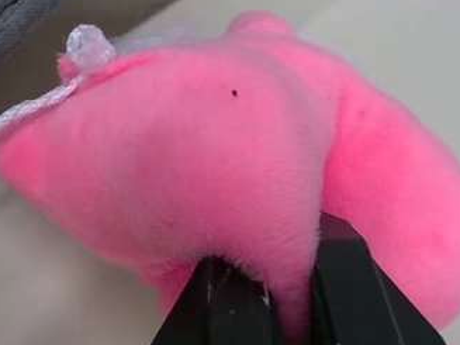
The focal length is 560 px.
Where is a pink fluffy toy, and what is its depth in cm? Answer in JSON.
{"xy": [187, 151], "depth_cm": 7.6}
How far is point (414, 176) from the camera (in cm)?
10.4
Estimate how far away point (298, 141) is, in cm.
7.7
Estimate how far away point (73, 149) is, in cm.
9.0
